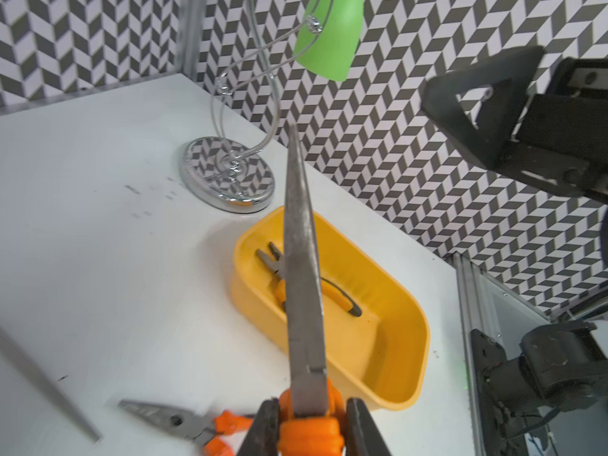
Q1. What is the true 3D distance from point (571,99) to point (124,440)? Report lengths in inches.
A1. 14.5 inches

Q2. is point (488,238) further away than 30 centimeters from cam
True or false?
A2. true

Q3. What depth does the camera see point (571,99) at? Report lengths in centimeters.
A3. 16.5 centimeters

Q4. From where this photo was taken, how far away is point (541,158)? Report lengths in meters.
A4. 0.172 meters

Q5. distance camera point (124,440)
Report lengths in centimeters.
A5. 20.1 centimeters

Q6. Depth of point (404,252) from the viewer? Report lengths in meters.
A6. 0.557 meters

